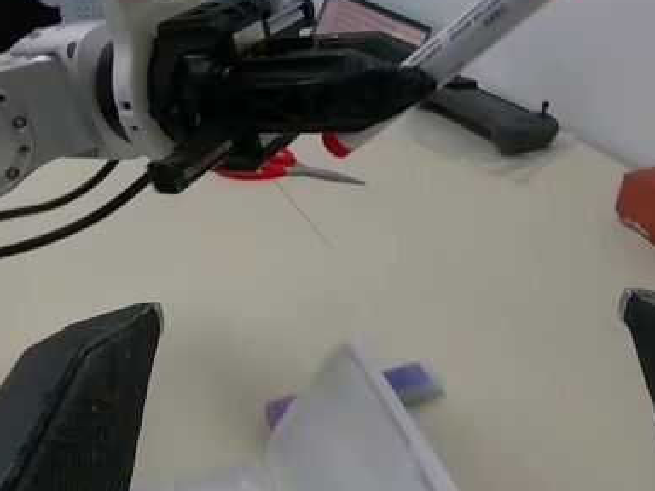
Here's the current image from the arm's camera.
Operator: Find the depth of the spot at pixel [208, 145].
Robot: 26.6 cm.
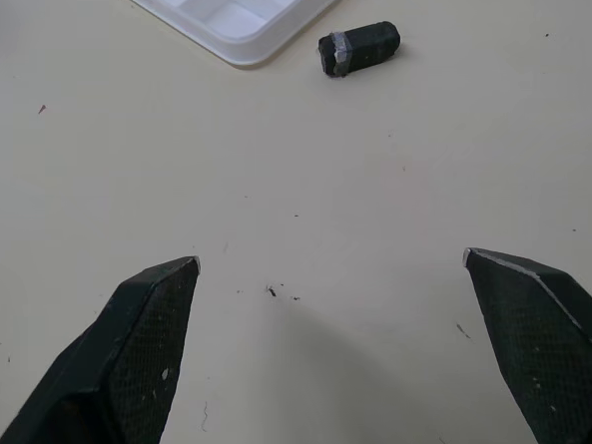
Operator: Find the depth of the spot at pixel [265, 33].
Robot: 22.4 cm.
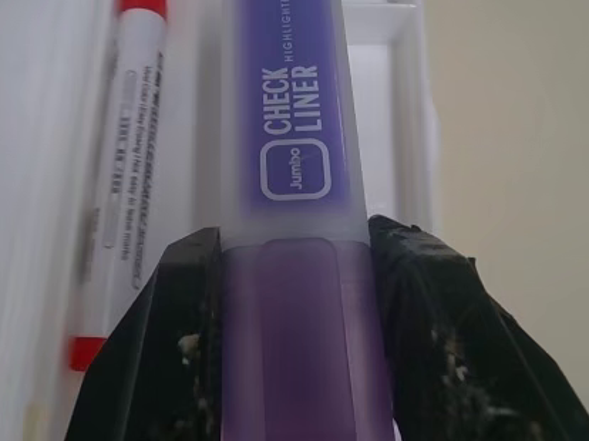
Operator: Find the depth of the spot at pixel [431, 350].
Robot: 7.2 cm.
